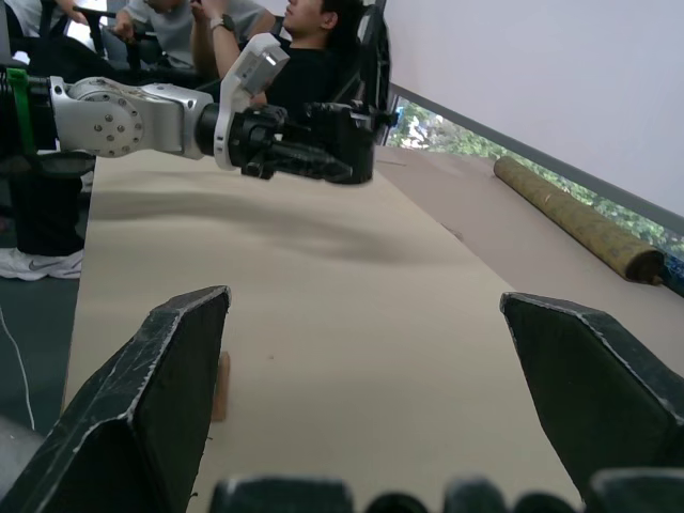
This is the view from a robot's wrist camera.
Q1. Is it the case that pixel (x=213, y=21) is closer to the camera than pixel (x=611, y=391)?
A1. no

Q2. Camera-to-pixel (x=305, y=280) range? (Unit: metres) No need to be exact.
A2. 0.35 m

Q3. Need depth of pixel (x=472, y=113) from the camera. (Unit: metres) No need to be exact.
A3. 1.09 m

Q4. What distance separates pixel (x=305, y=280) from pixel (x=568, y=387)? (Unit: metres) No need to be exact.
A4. 0.28 m

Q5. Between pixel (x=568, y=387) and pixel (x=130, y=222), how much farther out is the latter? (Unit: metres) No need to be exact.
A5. 0.30 m

